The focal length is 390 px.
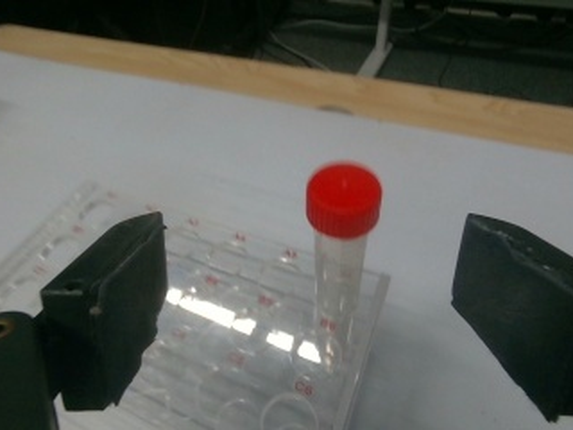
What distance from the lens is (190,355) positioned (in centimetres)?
13.5

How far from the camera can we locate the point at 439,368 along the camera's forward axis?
198mm

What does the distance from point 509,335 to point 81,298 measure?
0.266 ft

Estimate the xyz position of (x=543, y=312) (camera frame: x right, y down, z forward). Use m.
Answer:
(0.046, 0.018, 0.071)

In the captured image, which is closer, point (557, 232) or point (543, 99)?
point (557, 232)

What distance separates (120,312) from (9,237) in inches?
10.13

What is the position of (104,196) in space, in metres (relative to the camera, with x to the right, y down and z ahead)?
(-0.091, -0.009, 0.190)

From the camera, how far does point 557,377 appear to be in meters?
0.069

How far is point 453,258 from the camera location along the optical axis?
240 mm

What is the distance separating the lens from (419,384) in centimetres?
19.4

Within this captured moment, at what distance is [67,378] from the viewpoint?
2.65 inches

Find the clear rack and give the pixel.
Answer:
(251,350)

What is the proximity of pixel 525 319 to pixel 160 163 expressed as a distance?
28.5 centimetres

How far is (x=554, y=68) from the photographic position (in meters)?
1.493

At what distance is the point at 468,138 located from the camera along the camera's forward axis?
0.311 metres

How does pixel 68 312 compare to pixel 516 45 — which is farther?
pixel 516 45

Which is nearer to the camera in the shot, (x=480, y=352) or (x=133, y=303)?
(x=133, y=303)

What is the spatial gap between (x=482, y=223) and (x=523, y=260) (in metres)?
0.014
